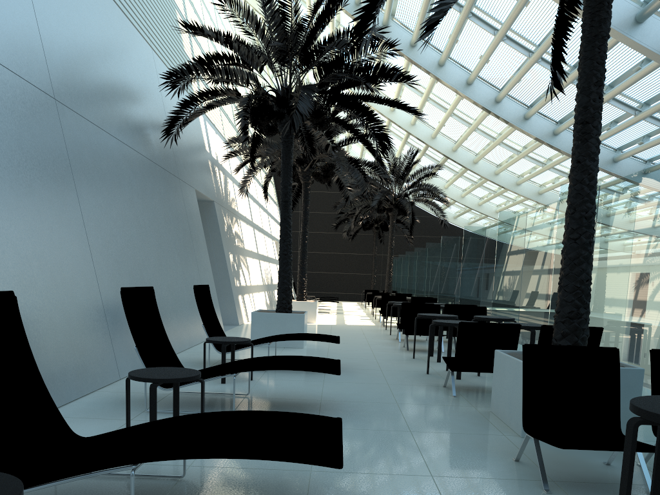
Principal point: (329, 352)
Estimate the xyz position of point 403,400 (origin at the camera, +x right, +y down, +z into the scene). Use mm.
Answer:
(809, 536, 6214)

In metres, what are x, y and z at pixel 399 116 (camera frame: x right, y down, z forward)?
(2.71, -9.21, 21.96)

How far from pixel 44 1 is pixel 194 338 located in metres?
5.45

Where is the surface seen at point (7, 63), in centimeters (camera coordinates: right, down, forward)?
(-314, -281, 548)

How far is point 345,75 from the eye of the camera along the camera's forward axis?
9.51 metres

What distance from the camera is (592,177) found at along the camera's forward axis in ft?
16.6

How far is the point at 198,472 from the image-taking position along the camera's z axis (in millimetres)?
3697

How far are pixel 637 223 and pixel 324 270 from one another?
96.6ft

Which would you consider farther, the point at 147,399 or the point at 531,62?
the point at 531,62

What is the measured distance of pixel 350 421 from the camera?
519 centimetres

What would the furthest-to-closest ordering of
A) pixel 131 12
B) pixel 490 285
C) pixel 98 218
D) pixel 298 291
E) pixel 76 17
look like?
pixel 298 291 > pixel 490 285 > pixel 131 12 > pixel 76 17 > pixel 98 218

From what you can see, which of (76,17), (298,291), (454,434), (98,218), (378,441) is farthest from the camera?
(298,291)

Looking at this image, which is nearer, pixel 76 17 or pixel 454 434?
pixel 454 434

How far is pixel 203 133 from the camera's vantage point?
14.8 metres

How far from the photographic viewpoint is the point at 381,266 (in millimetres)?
35257

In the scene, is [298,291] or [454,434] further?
[298,291]

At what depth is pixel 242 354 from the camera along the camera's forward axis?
372 inches

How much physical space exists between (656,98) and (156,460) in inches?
573

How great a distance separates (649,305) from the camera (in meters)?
6.05

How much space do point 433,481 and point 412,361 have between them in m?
5.68

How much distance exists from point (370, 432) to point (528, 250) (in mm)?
6524

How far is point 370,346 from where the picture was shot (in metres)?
11.3

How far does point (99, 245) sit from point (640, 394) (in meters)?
6.08
